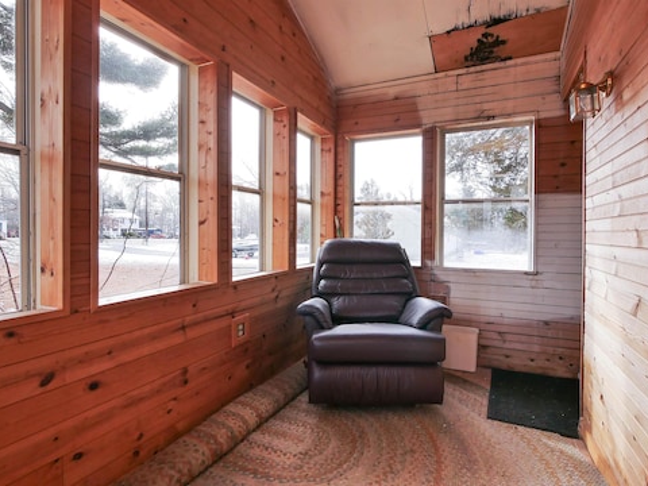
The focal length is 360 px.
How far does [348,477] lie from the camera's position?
1648 mm

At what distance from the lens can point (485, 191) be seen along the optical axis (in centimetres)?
313

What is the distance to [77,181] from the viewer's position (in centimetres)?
141

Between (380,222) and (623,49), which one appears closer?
(623,49)

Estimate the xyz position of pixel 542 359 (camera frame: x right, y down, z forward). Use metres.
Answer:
(1.81, 0.97, 2.87)

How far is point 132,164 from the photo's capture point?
178cm

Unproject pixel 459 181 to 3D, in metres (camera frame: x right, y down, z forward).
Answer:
(1.26, -0.57, 3.24)

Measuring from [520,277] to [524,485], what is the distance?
1757mm

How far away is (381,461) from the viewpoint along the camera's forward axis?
175 cm

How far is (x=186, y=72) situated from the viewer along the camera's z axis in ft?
6.88

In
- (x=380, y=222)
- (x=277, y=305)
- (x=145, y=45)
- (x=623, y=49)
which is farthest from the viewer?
(x=380, y=222)

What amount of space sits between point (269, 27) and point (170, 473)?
8.94 ft

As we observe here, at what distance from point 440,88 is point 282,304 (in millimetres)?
2403

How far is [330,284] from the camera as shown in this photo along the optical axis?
9.33ft

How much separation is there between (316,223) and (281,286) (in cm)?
100

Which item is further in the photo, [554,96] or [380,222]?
[380,222]

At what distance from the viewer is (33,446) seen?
1276 mm

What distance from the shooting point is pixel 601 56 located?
1.71m

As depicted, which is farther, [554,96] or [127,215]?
[554,96]

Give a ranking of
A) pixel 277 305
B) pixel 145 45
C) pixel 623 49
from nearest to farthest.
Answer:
pixel 623 49 < pixel 145 45 < pixel 277 305

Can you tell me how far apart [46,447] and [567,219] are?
343 cm

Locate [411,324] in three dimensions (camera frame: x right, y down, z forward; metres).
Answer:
(0.61, 0.56, 2.44)

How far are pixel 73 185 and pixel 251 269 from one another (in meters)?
1.43
